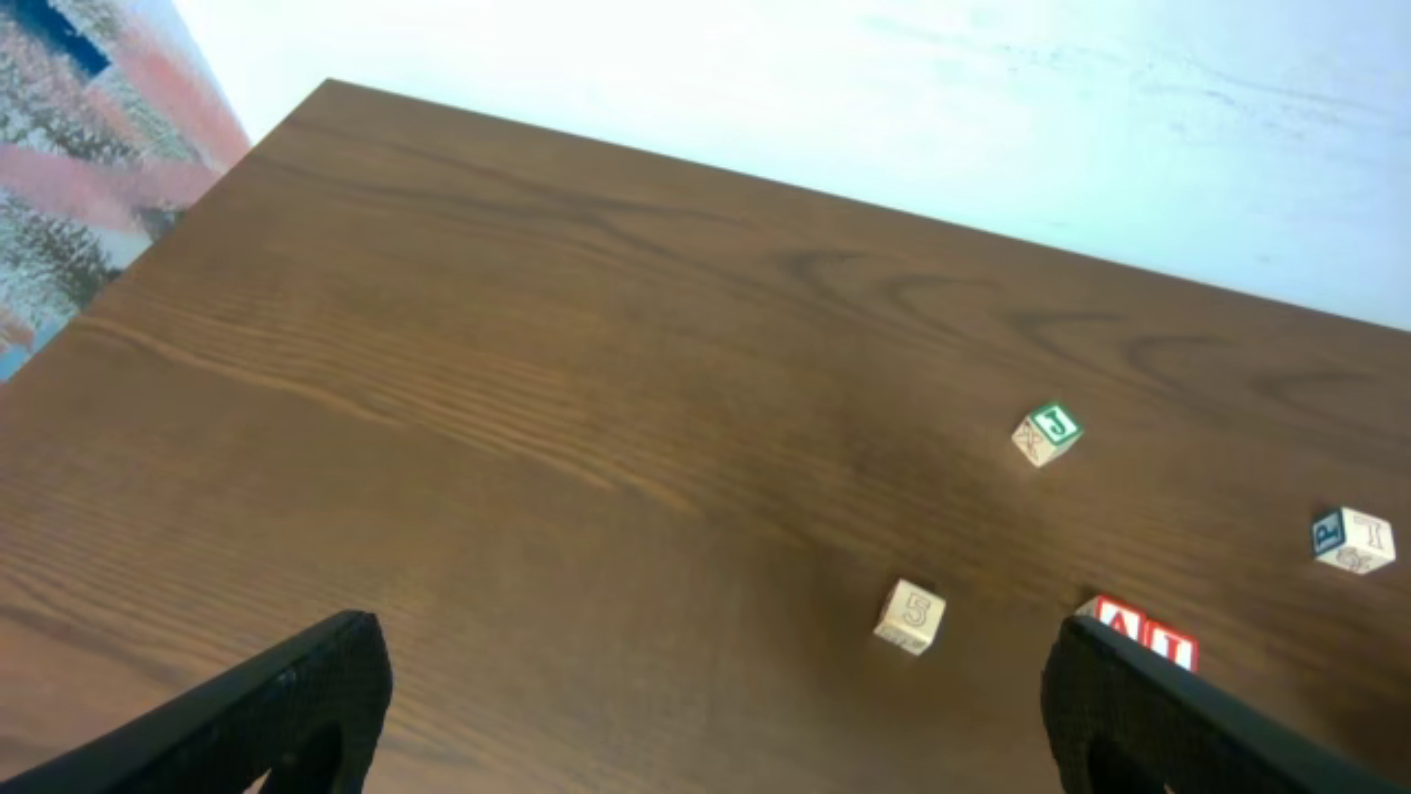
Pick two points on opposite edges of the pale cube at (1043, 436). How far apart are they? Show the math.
Real span ≈ 4.0 cm
Edges: (1026, 454), (1066, 413)
Apparent span = √((1066 - 1026)² + (454 - 413)²) = 57 px
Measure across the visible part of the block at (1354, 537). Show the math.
Real span ≈ 3.7 cm
Edges: (1345, 567), (1362, 515)
Apparent span = √((1362 - 1345)² + (567 - 515)²) = 55 px
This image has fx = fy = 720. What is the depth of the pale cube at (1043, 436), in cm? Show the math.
Distance = focal length · real span / apparent span = 720 · 4.0 / 57 = 50.5 cm
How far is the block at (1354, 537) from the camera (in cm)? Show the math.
Distance = focal length · real span / apparent span = 720 · 3.7 / 55 = 48.4 cm
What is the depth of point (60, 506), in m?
0.47
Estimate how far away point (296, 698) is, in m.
0.08
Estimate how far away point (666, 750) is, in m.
0.41
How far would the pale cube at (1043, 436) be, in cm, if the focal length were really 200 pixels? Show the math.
Distance = focal length · real span / apparent span = 200 · 4.0 / 57 = 14.0 cm
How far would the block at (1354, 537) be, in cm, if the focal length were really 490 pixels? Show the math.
Distance = focal length · real span / apparent span = 490 · 3.7 / 55 = 33.0 cm
